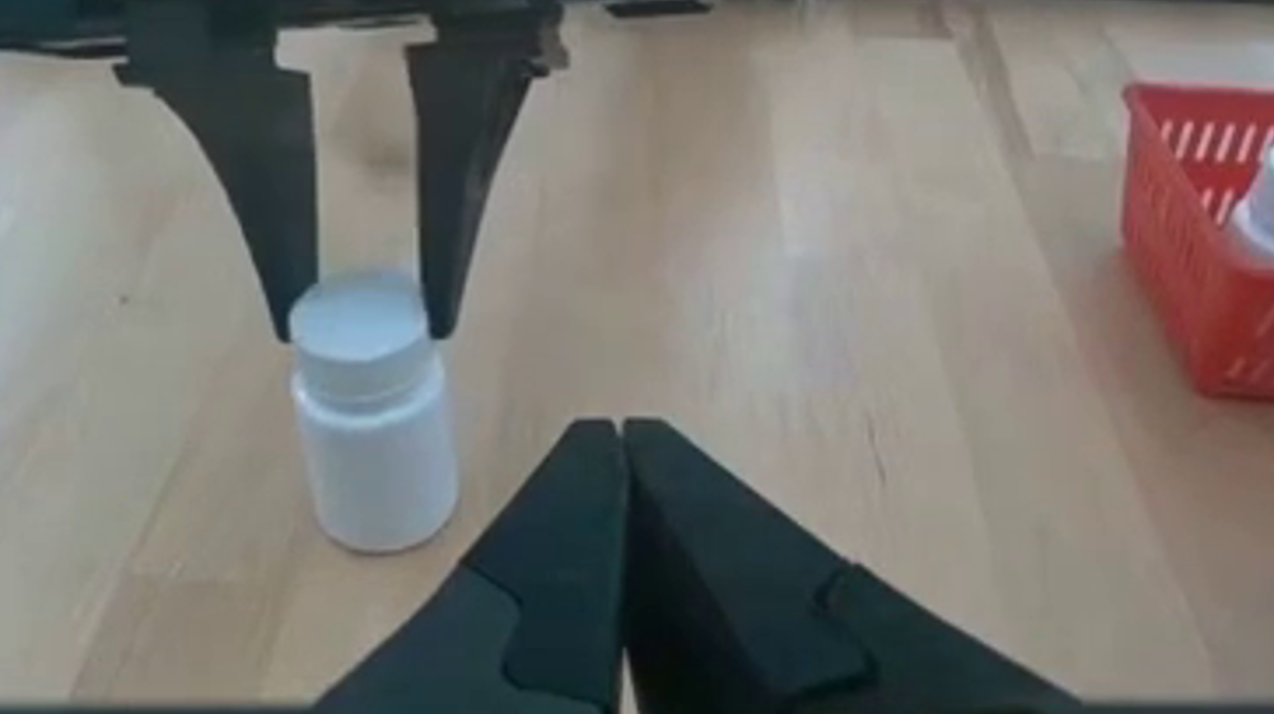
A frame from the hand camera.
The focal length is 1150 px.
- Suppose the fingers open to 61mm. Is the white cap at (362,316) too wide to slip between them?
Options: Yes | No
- No
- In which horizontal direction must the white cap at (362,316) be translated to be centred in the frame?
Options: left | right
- right
